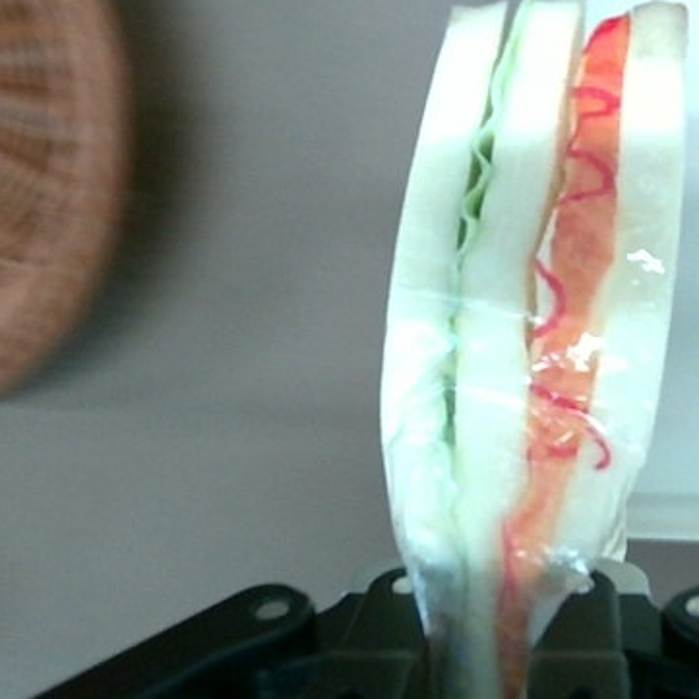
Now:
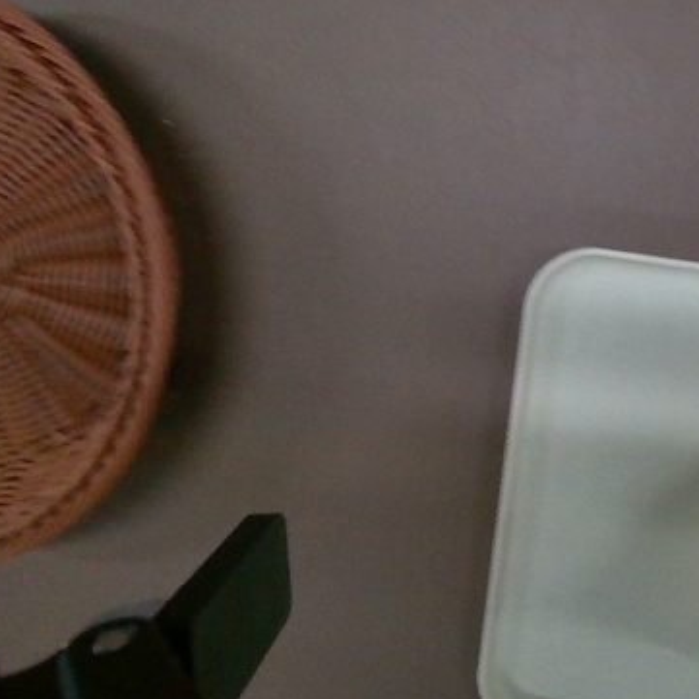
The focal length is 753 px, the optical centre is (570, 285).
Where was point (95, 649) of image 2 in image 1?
on the gripper
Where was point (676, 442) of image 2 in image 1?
out of view
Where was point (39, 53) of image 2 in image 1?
out of view
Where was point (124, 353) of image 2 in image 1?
[59, 141]
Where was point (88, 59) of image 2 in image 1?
out of view
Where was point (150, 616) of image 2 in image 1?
on the gripper
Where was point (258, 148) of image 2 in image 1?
out of view
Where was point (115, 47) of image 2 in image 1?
out of view
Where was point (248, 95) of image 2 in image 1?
out of view
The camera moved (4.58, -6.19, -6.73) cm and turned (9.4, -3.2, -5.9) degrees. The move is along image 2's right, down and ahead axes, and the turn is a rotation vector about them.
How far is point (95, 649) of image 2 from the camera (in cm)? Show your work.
In image 1: it moves with the camera, so can't triangulate
Estimated depth ≈ 10.1 cm
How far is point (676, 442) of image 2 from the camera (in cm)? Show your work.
In image 1: out of view, so can't triangulate
Estimated depth ≈ 37.4 cm
